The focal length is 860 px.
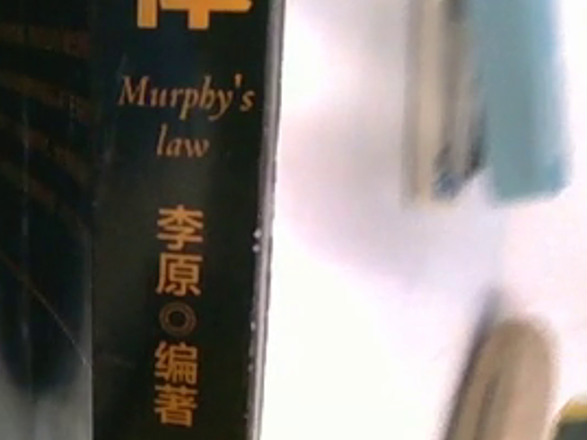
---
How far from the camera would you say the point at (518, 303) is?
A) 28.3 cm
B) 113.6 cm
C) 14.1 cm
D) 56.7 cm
D) 56.7 cm
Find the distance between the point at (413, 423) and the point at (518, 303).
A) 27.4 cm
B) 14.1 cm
B) 14.1 cm
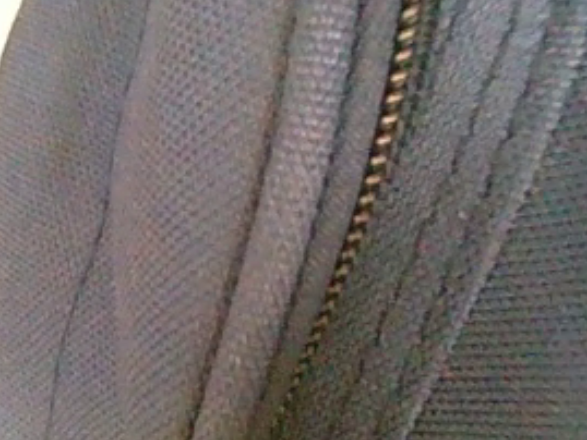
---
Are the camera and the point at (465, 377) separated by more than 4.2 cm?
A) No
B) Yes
B) Yes
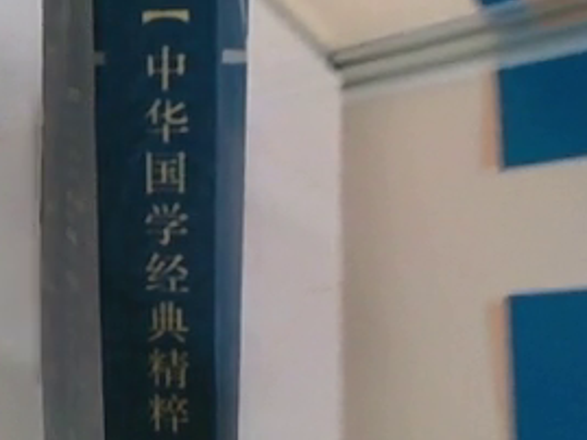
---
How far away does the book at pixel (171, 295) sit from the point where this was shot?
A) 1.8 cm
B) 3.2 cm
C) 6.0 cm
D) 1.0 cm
C) 6.0 cm
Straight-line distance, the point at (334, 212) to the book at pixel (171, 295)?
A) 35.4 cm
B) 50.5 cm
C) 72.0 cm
C) 72.0 cm
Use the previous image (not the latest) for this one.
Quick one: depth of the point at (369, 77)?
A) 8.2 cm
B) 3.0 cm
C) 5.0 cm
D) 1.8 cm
A) 8.2 cm
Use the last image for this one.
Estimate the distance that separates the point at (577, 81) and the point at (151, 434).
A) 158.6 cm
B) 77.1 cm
B) 77.1 cm
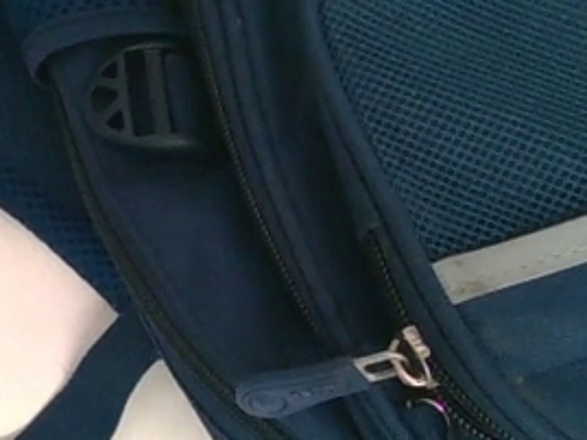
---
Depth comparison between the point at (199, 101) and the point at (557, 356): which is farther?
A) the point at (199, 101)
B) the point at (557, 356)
A) the point at (199, 101)
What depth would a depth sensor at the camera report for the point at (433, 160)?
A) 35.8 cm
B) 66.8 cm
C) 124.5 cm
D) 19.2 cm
D) 19.2 cm
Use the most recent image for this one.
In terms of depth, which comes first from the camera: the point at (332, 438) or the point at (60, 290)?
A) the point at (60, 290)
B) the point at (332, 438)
B) the point at (332, 438)
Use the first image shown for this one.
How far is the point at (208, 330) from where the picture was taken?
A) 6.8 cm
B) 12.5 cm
A) 6.8 cm
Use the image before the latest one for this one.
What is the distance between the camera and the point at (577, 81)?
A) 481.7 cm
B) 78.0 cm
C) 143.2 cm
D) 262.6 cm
B) 78.0 cm
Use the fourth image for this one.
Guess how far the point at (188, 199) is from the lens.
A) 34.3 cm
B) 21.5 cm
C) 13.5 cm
B) 21.5 cm
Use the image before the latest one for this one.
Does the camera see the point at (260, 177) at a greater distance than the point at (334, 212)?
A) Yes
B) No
B) No
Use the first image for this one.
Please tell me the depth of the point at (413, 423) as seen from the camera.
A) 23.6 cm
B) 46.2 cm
B) 46.2 cm
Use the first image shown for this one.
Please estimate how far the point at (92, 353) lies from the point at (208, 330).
1.0 cm.
